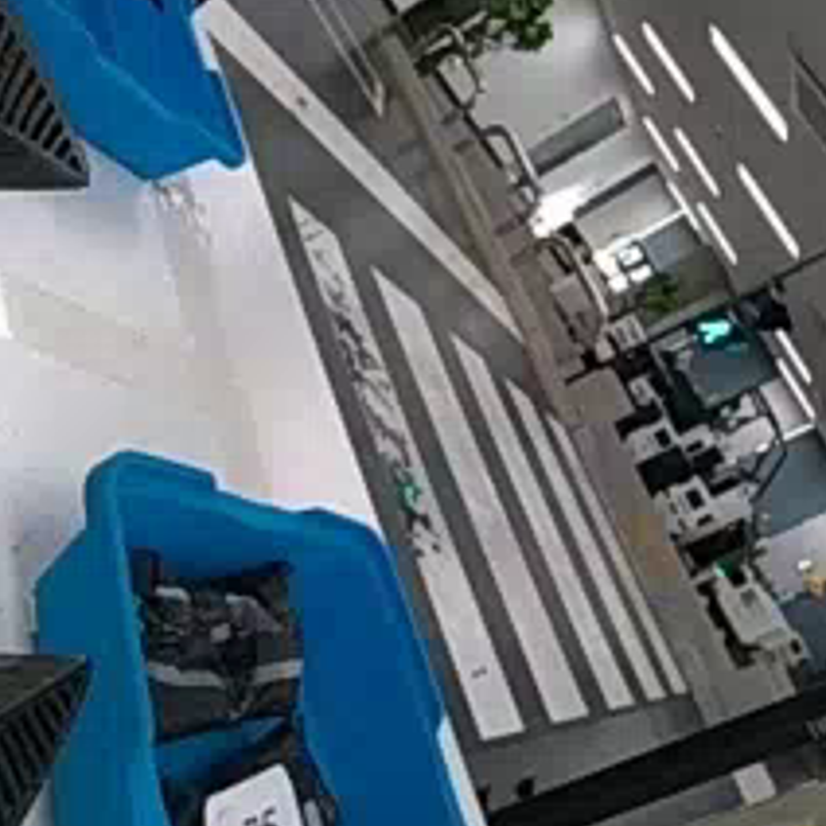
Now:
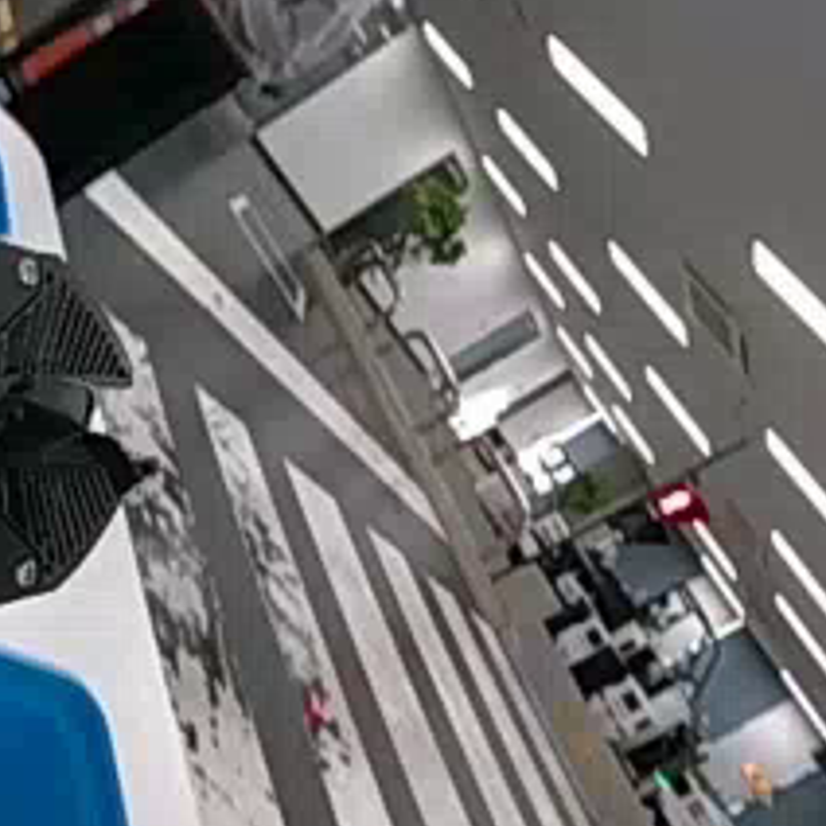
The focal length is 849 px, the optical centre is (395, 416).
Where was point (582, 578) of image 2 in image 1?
[654, 381]
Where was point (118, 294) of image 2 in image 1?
hidden
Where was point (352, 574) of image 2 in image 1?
[437, 379]
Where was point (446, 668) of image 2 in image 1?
[522, 465]
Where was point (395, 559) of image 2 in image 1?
[476, 364]
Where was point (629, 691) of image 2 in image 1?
[693, 489]
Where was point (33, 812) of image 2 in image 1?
[355, 613]
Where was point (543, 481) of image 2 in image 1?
[619, 280]
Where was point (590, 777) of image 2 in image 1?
[650, 566]
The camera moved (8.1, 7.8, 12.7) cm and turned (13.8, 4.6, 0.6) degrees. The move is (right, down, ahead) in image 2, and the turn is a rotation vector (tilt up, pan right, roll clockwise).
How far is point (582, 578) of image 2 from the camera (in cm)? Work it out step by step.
Match in image 1: (654, 381)
Lens distortion: small
With the camera's turn undone = (654, 381) rotated by (-13.8, -4.6, -0.6) degrees = (586, 584)
Disparity in y = 584 - 578 = 6 px, too small to triangulate
Estimated depth: about 893.7 cm
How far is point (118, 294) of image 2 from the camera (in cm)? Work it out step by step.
Match in image 1: hidden, so can't triangulate
Estimated depth: about 324.5 cm
